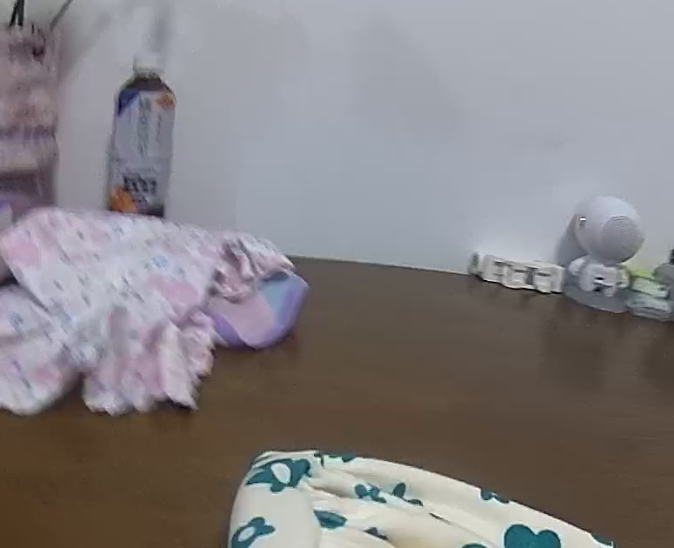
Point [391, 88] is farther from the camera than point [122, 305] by 32.1cm.
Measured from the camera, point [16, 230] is 44.5cm away.
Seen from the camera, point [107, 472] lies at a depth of 27.5cm.
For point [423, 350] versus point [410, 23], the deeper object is point [410, 23].
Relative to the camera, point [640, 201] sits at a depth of 78.3cm.
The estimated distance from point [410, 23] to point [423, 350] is 40.8cm.
